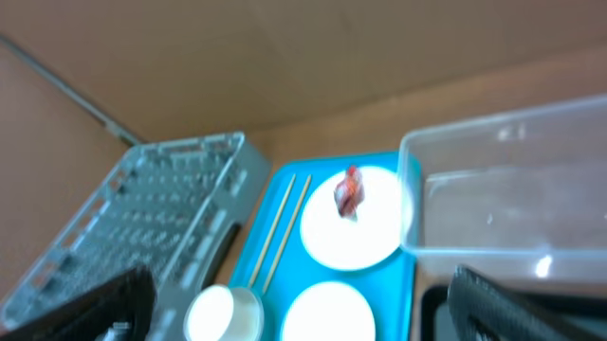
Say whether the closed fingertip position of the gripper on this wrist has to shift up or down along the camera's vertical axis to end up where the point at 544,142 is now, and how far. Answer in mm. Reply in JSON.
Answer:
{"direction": "up", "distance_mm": 70}

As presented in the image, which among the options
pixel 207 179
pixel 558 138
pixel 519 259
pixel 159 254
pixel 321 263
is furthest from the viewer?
pixel 207 179

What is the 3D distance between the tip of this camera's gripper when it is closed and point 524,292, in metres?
0.359

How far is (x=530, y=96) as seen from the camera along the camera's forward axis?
0.508m

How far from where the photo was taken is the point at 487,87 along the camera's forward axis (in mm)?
563

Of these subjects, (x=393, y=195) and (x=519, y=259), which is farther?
(x=393, y=195)

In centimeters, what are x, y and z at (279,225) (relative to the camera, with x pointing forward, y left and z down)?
(58.4, 4.1, 10.8)

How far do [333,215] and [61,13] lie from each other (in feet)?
2.386

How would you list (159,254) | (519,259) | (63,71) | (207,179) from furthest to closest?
(63,71)
(207,179)
(159,254)
(519,259)

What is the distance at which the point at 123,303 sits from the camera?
79 mm

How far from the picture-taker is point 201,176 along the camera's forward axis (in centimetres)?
77.4

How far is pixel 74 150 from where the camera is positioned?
2.989ft

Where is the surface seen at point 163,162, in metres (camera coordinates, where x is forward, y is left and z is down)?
(0.886, 0.396, -0.020)

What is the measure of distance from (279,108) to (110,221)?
56.0cm

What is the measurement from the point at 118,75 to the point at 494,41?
84.0 cm

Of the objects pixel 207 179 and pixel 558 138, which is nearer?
pixel 558 138

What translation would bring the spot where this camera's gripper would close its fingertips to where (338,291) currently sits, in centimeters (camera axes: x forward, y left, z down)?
(31.4, -5.0, 12.8)

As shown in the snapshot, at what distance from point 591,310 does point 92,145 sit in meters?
1.166

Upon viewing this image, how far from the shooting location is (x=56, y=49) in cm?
74.5

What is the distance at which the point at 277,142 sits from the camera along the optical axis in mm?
771

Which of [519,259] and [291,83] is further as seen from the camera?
[291,83]

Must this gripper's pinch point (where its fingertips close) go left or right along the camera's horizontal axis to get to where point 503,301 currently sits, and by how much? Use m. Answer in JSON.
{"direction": "right", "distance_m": 0.047}

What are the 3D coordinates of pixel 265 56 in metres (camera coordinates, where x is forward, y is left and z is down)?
(0.652, 0.076, -0.240)

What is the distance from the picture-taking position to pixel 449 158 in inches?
18.05

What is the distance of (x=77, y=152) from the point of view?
91.6cm

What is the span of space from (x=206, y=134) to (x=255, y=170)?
0.958ft

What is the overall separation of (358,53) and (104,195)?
769 mm
